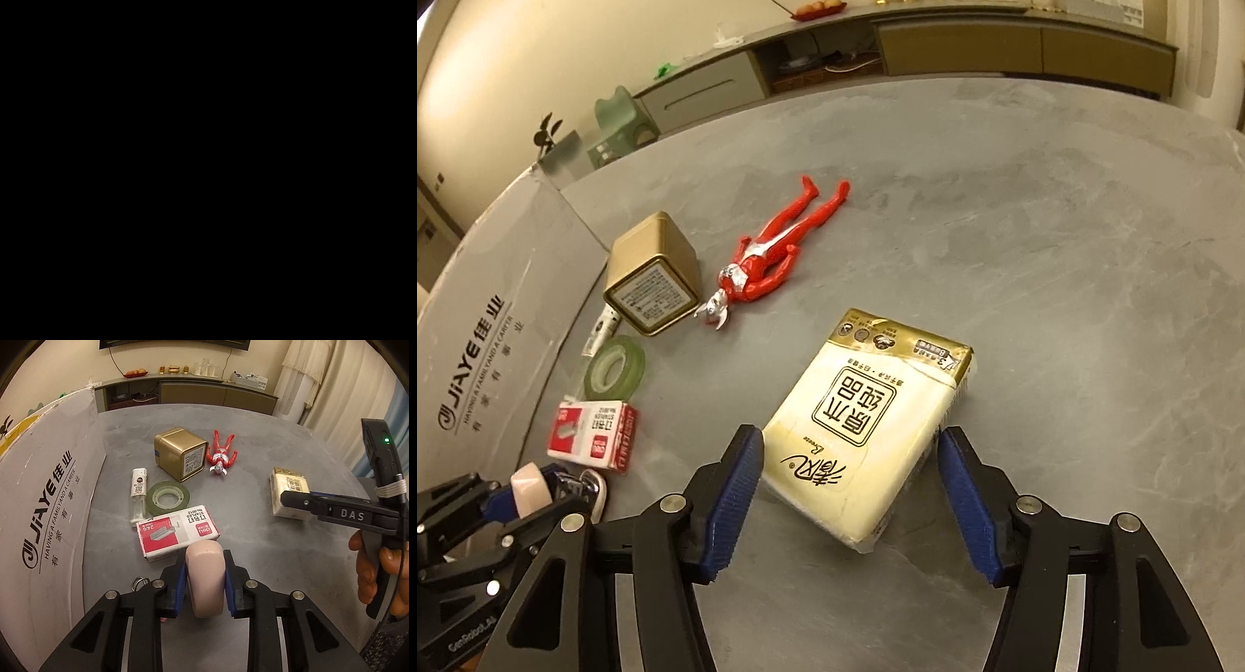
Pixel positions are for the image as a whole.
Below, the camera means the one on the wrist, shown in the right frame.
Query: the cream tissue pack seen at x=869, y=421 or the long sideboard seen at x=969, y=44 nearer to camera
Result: cream tissue pack
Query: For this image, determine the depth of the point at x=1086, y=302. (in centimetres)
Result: 13.9
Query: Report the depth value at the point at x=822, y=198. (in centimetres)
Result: 23.2
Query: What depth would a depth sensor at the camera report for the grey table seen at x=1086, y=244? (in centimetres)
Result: 15.4
